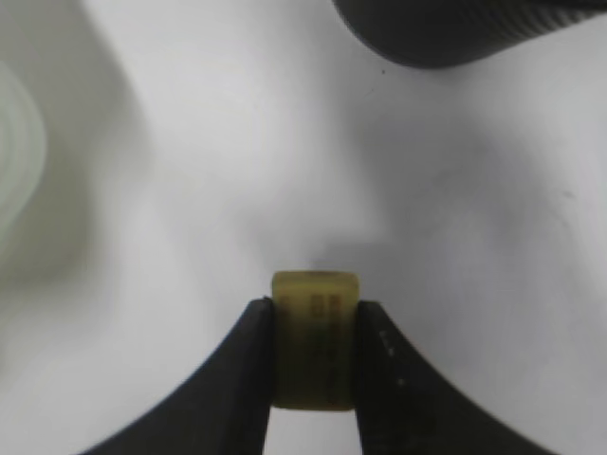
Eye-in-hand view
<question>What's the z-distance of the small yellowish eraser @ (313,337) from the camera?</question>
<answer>about 0.110 m</answer>
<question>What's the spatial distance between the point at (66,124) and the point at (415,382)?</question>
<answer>about 0.153 m</answer>
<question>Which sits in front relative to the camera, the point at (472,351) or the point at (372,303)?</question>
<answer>the point at (372,303)</answer>
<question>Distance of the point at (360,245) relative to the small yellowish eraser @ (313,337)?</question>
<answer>about 0.071 m</answer>
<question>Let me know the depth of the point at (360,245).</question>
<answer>about 0.176 m</answer>
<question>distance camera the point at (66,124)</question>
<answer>about 0.173 m</answer>
